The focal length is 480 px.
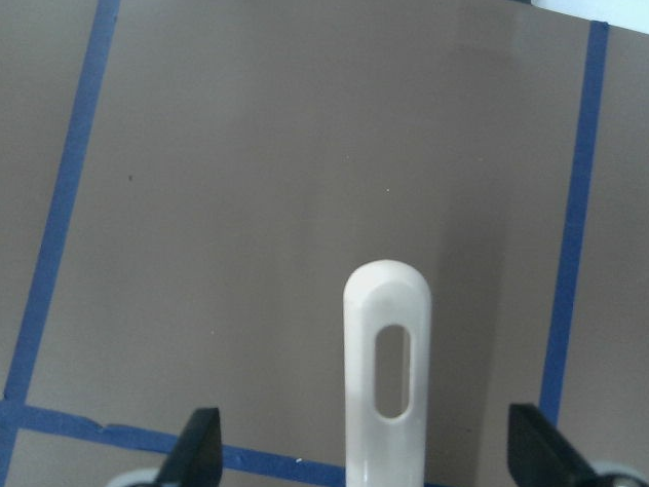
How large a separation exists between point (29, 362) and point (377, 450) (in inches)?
6.26

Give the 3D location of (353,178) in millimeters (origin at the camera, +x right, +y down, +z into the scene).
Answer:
(14, -31, 223)

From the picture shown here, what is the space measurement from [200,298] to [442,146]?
133mm

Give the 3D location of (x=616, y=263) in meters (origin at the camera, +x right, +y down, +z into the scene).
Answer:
(0.138, 0.009, 0.225)

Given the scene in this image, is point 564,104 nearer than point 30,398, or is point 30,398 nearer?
point 30,398

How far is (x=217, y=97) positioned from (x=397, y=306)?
12.9 cm

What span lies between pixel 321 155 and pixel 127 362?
0.420ft

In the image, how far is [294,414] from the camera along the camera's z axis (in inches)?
8.36

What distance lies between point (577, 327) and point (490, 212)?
67 mm

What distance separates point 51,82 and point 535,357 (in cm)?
25.8

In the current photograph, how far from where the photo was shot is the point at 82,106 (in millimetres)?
221

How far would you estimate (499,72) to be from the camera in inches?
9.10

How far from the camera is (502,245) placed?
0.22 m

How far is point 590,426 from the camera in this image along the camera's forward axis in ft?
0.71

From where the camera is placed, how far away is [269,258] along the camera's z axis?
0.716 feet

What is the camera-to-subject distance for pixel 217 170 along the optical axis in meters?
0.22

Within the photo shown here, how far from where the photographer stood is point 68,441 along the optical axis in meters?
0.21

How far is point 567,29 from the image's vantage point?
0.770 feet

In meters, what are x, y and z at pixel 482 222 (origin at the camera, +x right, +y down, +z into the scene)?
(0.074, -0.010, 0.224)
